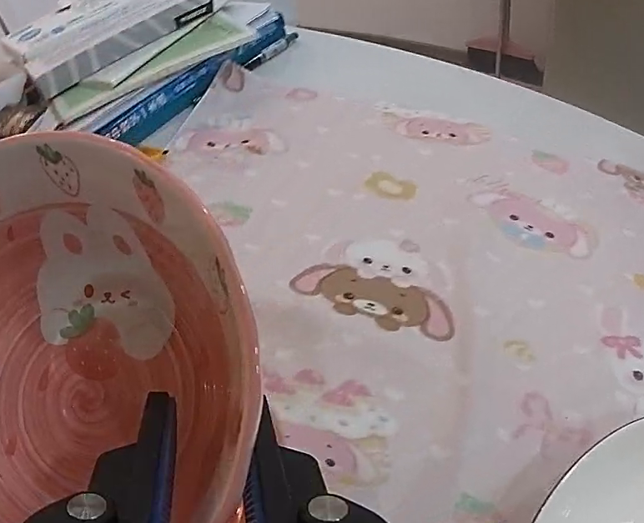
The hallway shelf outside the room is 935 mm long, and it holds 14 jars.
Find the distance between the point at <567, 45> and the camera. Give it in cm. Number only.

104.0

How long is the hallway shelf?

The hallway shelf is 935 mm long.

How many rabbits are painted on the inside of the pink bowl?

One rabbit

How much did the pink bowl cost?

I can't tell its price from the photo.

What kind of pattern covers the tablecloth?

Cartoon animals and little hearts

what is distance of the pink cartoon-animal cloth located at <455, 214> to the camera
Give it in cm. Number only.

33.5

